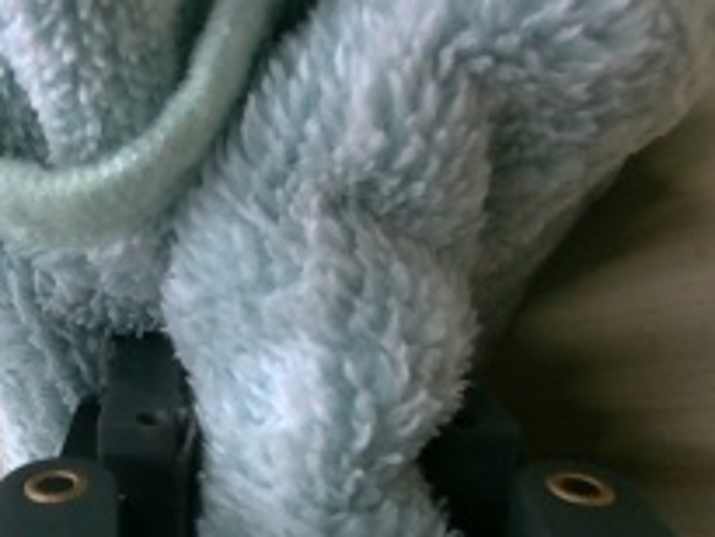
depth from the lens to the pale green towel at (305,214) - 69 mm
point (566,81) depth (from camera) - 72 mm
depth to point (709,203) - 112 mm
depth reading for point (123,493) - 69 mm
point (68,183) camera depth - 72 mm
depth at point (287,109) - 70 mm
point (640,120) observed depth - 76 mm
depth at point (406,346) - 68 mm
